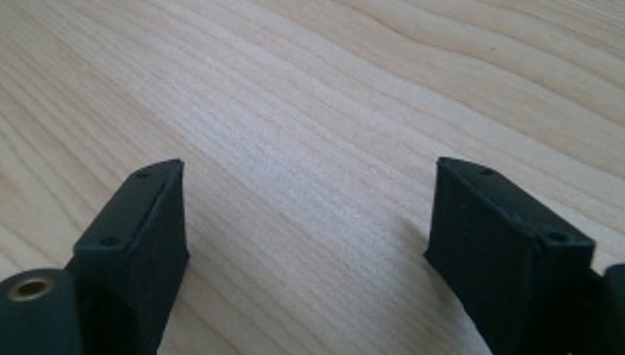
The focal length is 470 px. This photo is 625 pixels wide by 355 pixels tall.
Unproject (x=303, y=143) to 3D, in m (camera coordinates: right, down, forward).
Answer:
(-0.003, -0.009, 0.126)

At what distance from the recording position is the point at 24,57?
133mm

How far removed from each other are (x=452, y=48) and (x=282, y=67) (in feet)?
0.175

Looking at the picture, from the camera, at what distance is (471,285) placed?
3.29 inches

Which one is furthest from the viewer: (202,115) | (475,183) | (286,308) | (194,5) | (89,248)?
(194,5)

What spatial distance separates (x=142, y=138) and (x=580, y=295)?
0.103m

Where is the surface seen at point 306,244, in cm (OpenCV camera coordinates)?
(-0.2, 1.6, 11.3)

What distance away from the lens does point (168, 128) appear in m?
0.125

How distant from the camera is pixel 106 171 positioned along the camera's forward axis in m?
0.117

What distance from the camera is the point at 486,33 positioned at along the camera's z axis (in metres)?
0.152

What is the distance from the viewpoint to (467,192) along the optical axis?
0.084m

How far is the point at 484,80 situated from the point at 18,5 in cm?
15.0

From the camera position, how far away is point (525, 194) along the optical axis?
0.081 m

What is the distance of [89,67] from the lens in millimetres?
133

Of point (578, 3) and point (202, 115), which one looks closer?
point (202, 115)

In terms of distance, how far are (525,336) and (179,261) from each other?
0.062 meters

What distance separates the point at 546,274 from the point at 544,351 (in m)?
0.014

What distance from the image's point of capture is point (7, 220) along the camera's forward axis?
0.355 feet

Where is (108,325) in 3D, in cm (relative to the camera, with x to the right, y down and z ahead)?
(-2.9, 2.1, 6.5)

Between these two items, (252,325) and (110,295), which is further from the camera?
(252,325)

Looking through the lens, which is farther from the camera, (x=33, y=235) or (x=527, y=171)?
(x=527, y=171)

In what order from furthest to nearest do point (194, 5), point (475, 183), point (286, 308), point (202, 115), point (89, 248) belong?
point (194, 5), point (202, 115), point (286, 308), point (475, 183), point (89, 248)
